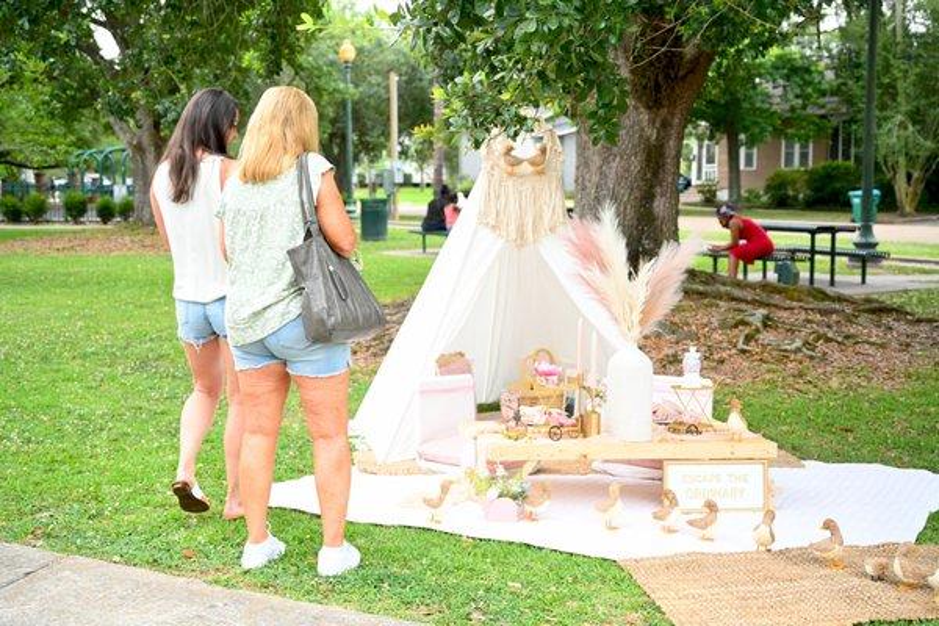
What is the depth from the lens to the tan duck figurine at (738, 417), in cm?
592.2
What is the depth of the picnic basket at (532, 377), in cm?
662.5
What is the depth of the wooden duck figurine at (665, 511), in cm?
542.2
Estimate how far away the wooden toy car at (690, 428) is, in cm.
588.3
